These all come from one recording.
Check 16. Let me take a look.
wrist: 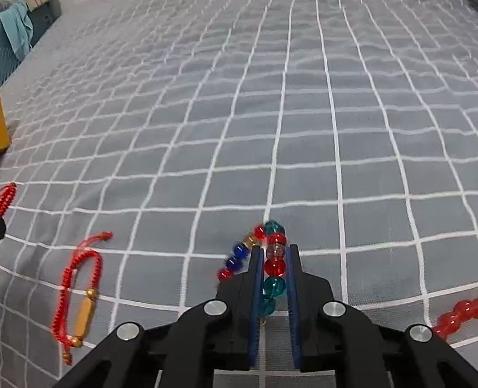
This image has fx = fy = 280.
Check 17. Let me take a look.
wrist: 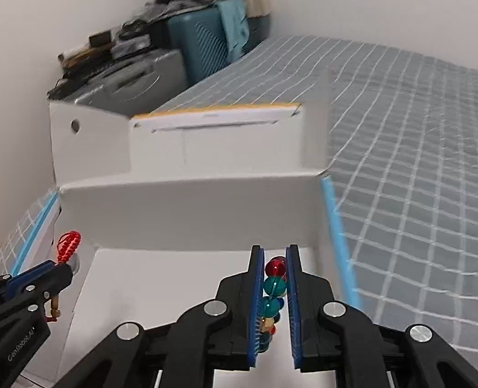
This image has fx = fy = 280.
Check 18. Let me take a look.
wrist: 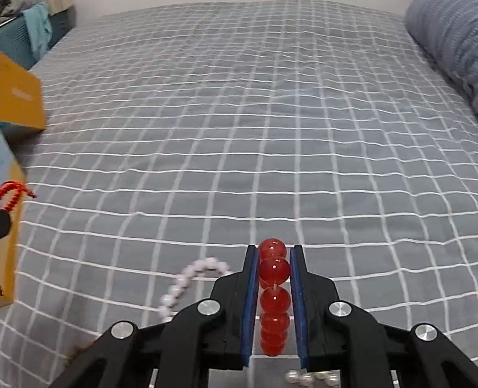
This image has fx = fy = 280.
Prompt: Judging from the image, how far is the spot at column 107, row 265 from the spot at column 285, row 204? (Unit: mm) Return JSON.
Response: {"value_mm": 209}

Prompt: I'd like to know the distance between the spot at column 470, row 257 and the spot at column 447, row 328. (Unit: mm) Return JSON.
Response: {"value_mm": 95}

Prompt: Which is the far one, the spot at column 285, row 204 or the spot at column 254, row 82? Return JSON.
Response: {"value": "spot at column 254, row 82"}

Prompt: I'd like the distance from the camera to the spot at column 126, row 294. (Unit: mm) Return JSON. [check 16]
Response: {"value_mm": 172}

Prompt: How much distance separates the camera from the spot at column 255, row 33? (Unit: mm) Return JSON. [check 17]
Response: {"value_mm": 1123}

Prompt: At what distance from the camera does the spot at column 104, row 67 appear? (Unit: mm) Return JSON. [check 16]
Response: {"value_mm": 455}

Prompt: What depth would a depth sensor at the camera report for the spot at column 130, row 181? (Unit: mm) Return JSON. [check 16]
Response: {"value_mm": 238}

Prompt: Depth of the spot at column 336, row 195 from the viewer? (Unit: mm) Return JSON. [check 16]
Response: {"value_mm": 185}

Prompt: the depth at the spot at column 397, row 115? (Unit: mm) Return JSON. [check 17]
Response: {"value_mm": 600}

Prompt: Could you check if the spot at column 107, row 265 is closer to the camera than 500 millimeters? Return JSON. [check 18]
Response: {"value": true}

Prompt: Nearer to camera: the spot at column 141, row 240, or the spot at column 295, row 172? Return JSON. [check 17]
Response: {"value": "spot at column 295, row 172"}

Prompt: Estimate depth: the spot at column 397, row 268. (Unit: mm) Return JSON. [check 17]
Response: {"value_mm": 296}

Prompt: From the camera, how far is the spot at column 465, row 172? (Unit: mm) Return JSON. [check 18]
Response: {"value_mm": 319}

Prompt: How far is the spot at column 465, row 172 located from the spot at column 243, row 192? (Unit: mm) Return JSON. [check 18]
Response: {"value_mm": 334}

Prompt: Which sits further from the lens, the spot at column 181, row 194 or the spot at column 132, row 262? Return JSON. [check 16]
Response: {"value": "spot at column 181, row 194"}

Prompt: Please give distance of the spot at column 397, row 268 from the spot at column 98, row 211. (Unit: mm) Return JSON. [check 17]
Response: {"value_mm": 385}

